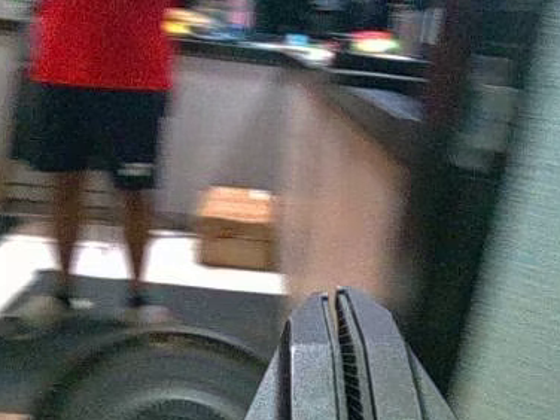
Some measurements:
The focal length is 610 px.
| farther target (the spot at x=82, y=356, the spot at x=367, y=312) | the spot at x=82, y=356 |
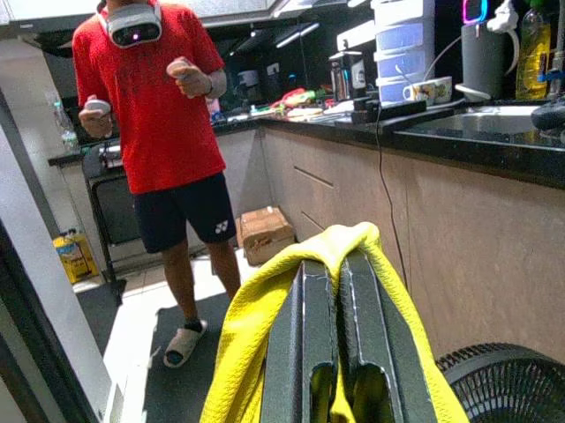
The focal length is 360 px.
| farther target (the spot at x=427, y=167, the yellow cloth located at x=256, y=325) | the spot at x=427, y=167 |
